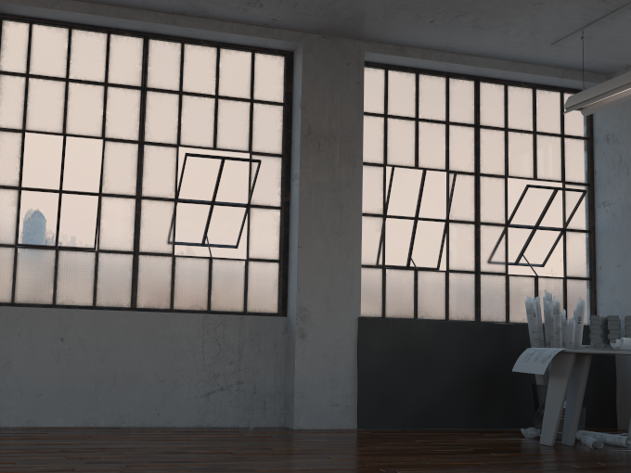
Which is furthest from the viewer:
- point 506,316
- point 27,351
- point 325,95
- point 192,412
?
point 506,316

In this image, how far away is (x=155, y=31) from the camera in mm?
6649

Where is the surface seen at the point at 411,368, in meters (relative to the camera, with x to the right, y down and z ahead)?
(0.79, 1.10, 6.91)

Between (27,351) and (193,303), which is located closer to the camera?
(27,351)

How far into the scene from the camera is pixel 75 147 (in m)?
6.27

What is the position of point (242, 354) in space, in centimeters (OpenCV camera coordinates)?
(-59, 95, 661)

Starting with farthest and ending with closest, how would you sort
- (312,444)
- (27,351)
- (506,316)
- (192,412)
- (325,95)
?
1. (506,316)
2. (325,95)
3. (192,412)
4. (27,351)
5. (312,444)

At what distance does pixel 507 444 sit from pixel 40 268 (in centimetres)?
372

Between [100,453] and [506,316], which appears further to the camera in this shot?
[506,316]

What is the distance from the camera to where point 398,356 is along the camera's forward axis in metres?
6.87

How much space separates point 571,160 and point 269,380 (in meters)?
3.64

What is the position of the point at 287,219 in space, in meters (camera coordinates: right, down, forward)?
(-0.24, -0.14, 6.92)

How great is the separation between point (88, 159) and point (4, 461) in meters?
2.68

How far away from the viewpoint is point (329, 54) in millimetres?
6972

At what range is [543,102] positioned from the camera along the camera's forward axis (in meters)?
7.99

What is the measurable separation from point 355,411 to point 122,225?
2.40 metres

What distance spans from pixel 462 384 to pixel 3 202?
4.03 meters

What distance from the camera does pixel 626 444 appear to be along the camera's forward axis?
617 cm

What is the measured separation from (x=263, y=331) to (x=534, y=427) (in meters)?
2.29

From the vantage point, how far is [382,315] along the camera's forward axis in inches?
282

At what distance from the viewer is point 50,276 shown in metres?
6.22

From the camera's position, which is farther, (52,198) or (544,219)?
(544,219)

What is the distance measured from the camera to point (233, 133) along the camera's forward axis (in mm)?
6864
